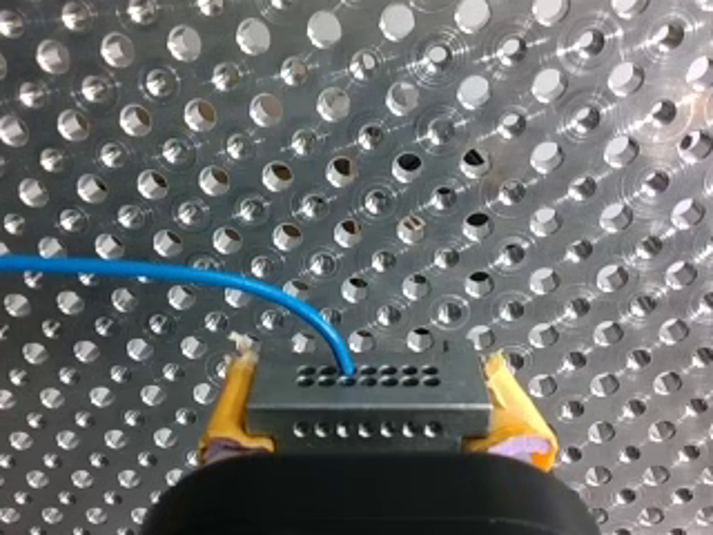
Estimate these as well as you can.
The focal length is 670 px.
From where the picture was taken, the spot at (676, 90) is about 0.184 meters away.
The actual distance between the black connector near (366, 400) and the spot at (676, 90) is close to 0.129 meters.
The black connector near (366, 400) appears at a camera distance of 0.118 meters.
Going straight from the spot at (596, 449) to the spot at (355, 375) covers 0.148 meters.
The spot at (680, 489) is at a depth of 0.243 meters.
